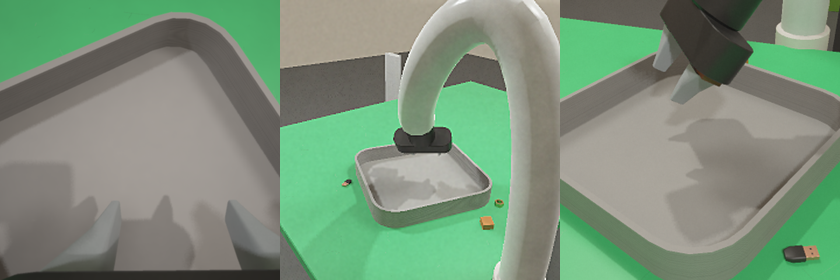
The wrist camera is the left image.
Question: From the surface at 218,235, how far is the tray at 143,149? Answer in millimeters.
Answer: 107 millimeters.

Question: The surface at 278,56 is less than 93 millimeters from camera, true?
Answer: No.

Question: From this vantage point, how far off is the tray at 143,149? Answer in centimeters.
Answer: 21 centimeters.

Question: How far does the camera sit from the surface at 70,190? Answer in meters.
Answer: 0.20 meters.

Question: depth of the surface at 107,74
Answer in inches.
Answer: 9 inches.

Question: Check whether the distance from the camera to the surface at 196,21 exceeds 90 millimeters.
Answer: Yes.

